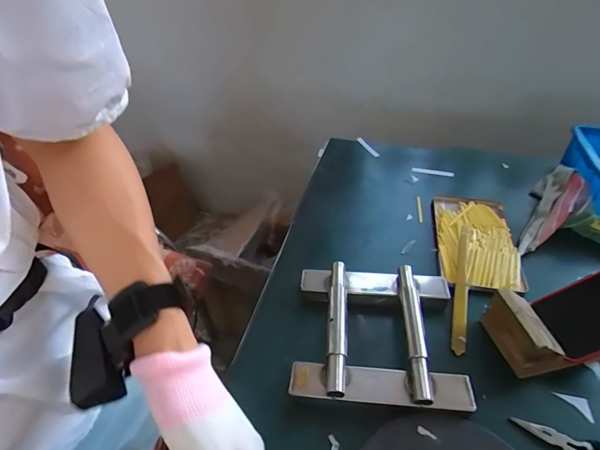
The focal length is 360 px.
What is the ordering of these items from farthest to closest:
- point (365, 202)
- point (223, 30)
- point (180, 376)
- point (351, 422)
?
point (223, 30), point (365, 202), point (351, 422), point (180, 376)

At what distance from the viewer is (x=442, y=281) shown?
503mm

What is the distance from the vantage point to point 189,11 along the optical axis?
1.564 meters

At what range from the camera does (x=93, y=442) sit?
0.350 meters

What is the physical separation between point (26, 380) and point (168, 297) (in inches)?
4.75

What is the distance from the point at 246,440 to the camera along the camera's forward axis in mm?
244

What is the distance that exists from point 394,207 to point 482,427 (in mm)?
380

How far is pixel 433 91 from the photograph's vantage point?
106.9 cm

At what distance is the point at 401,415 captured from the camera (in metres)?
0.385

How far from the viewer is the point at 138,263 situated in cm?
26.5

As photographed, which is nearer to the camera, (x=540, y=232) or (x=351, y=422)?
(x=351, y=422)

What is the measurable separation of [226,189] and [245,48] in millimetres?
601

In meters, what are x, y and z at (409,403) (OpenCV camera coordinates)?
(0.116, 0.189, 0.383)

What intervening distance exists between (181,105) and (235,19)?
0.474m

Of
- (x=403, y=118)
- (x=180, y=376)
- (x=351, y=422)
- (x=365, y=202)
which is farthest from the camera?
(x=403, y=118)

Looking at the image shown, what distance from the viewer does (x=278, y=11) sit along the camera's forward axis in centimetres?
125.3

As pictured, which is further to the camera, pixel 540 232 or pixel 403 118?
pixel 403 118

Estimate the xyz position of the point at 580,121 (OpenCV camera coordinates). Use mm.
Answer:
(577, -213, 743)

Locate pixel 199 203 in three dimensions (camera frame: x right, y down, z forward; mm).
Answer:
(-480, -102, 1731)

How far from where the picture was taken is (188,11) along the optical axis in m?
1.565

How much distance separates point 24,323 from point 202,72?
61.79 inches

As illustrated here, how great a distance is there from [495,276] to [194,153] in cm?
151.4

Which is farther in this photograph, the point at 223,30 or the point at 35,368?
the point at 223,30
